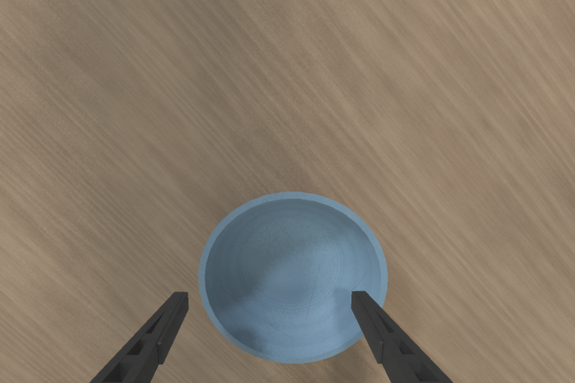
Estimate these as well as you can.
**How far forward, along the gripper's axis, is the bowl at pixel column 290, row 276 from the tips of the jaws? Answer in cm. Return JSON.**
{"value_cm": 3.3}

**Does the spot at pixel column 496, row 12 lie left or right of the jaws? Return JSON.**
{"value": "right"}

**Fingertip proximity: the spot at pixel column 398, row 8 or the spot at pixel column 231, row 208? Return JSON.**
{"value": "spot at pixel column 231, row 208"}

**Whether the bowl is to the gripper's right. Return JSON.**
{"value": true}

**In this camera frame, is the spot at pixel column 496, row 12 above or below where the gripper is pointing, i.e. should it move up or down? Return JSON.**
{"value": "up"}

**How much approach distance remains between the fingertips and the spot at pixel column 496, row 12? Answer in cm. Return JSON.**
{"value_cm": 2.7}

